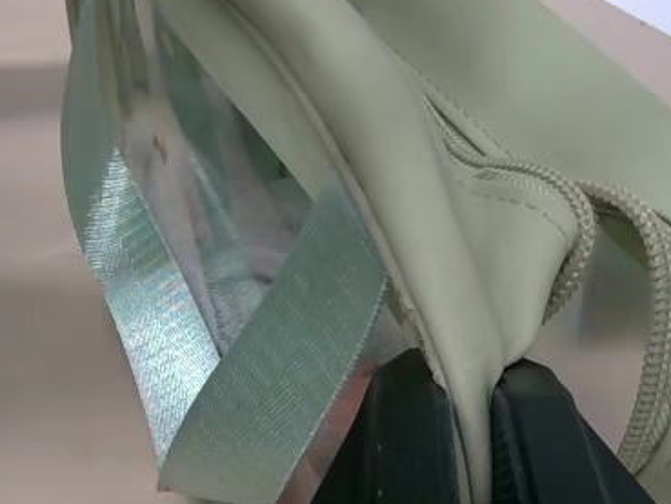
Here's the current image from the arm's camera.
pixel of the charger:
Not found
